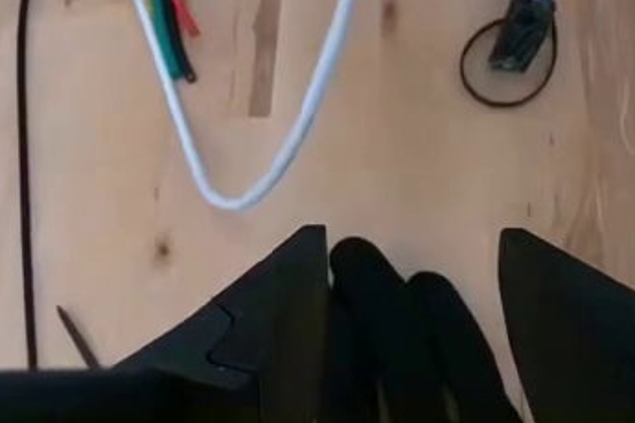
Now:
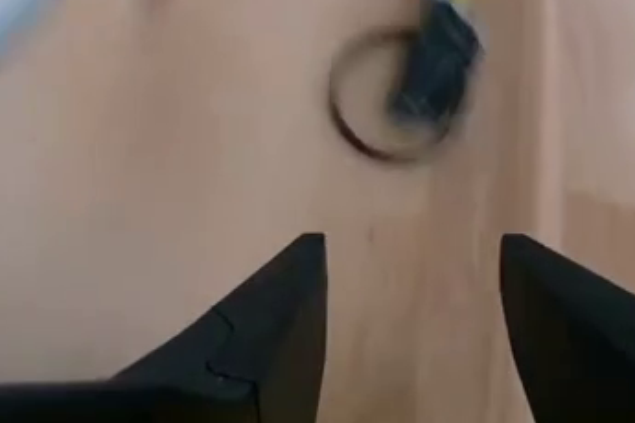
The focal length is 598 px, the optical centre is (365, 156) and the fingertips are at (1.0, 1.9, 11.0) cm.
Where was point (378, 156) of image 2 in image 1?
[503, 106]
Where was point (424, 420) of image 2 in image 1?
[608, 245]
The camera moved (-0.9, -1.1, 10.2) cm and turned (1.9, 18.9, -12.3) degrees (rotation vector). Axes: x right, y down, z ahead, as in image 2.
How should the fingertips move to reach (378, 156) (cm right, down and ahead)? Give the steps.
Match in image 1: (503, 106)
Lens distortion: too large to triangulate
Depth ≈ 16.6 cm
Right of the camera = (x − centre x) × depth ÷ focal length = (378 − 365) × 16.6 ÷ 598 = 0.4 cm
Down from the camera = (y − centre y) × depth ÷ focal length = (156 − 156) × 16.6 ÷ 598 = 0.0 cm
From the fingertips = (right, down, depth) − fingertips = (0.4, 0.0, 16.6) − (1.0, 1.9, 11.0) = (-0.6, -1.9, 5.6) cm
Between the fingers? no
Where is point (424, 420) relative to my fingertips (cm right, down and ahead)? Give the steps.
Match in image 1: (608, 245)
Lens distortion: small
Without the rotation = (608, 245) rotated by (-1.9, -18.9, 12.3) degrees = (376, 285)
Parallax in y = 285 − 420 = -135 px
Pixels from centre = 285 − 156 = 129 px
Depth = (focal length × move down − pixels from centre × move ahead) ÷ parallax = (598 × (-1.1) − 129 × 10.2) ÷ (-135) = (-657.8 − 1315.8) ÷ (-135) = -1973.6 ÷ (-135) = 14.6 cm
Right of the camera = (x − centre x) × depth ÷ focal length = (424 − 365) × 14.6 ÷ 598 = 1.4 cm
Down from the camera = (y − centre y) × depth ÷ focal length = (420 − 156) × 14.6 ÷ 598 = 6.4 cm
From the fingertips = (right, down, depth) − fingertips = (1.4, 6.4, 14.6) − (1.0, 1.9, 11.0) = (0.4, 4.5, 3.6) cm
Between the fingers? no
